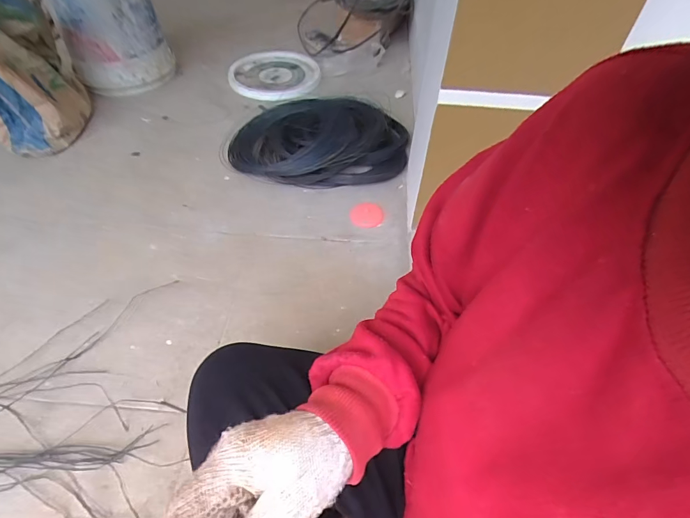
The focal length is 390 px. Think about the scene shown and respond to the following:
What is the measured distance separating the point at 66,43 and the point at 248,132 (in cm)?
52.6

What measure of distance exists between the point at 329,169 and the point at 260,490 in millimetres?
774

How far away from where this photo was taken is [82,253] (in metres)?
0.822

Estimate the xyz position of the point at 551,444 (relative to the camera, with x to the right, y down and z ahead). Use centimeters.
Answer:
(10.1, 9.0, 19.1)

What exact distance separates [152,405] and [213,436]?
271 mm

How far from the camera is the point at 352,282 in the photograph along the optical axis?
779mm

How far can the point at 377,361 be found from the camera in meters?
0.287

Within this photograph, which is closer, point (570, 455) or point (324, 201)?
point (570, 455)

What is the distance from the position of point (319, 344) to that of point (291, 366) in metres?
0.254

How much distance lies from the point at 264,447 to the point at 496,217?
20.0 cm

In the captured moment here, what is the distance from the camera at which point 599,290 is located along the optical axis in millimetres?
173

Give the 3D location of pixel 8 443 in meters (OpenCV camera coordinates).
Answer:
(-0.494, 0.271, 0.577)

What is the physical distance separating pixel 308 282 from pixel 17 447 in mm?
511

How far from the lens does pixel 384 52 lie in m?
1.459

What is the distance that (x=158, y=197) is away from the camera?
0.897m

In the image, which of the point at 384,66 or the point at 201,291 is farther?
the point at 384,66

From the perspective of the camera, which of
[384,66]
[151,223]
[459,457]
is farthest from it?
[384,66]

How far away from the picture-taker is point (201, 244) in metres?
0.831

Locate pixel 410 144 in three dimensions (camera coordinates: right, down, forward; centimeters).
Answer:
(18.1, -31.8, 108.7)

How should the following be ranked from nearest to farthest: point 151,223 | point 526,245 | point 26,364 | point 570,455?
point 570,455, point 526,245, point 26,364, point 151,223

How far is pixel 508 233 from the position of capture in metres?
0.232

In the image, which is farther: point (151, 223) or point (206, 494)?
point (151, 223)

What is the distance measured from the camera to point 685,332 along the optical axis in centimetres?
14.0
